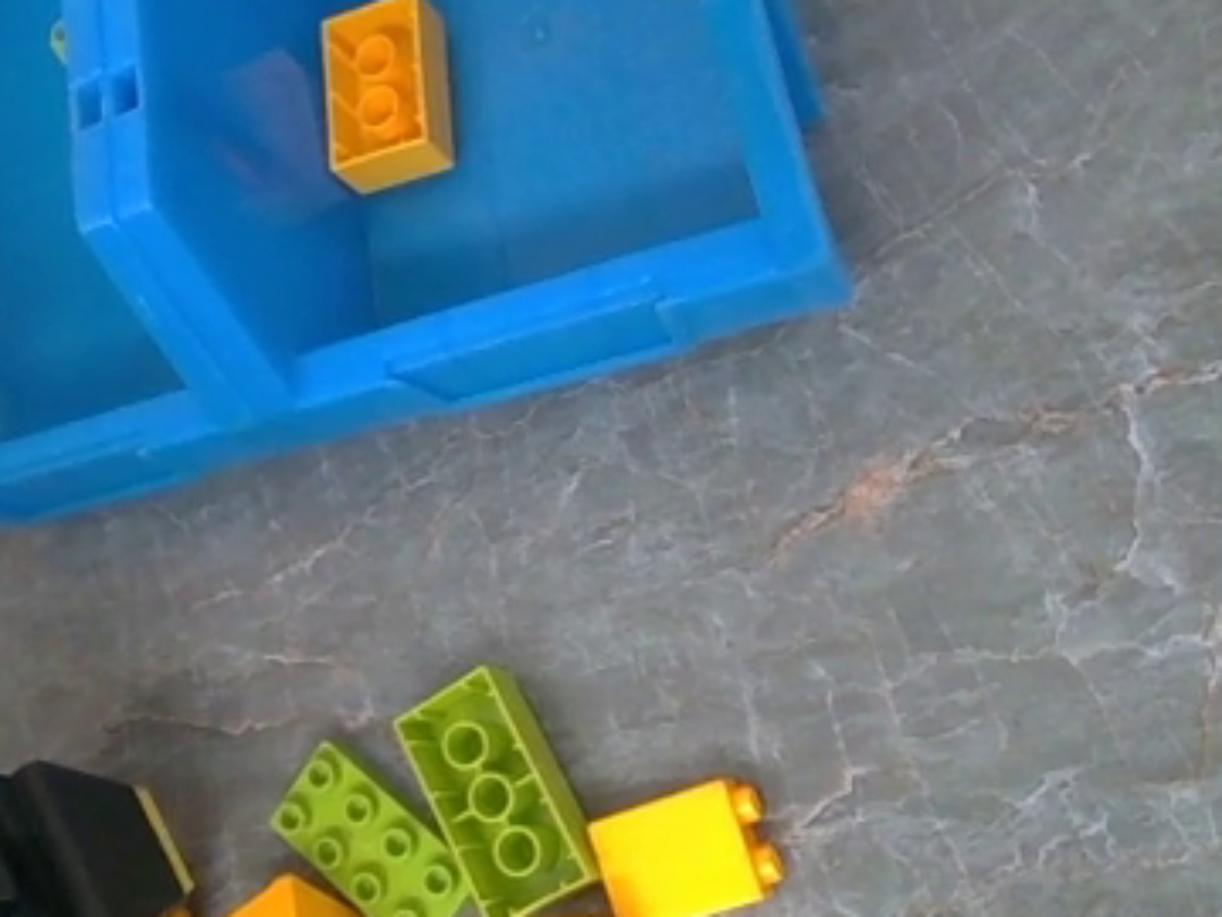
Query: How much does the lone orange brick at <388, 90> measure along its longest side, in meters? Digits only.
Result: 0.054
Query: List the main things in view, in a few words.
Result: blue bin, toy bricks, black object, grey veined surface
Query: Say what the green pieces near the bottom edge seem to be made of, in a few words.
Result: hard plastic
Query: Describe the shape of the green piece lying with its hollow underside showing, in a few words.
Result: rectangular block
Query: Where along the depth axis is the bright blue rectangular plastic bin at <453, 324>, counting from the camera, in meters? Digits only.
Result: 0.334
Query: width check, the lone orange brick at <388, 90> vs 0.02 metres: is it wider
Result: yes
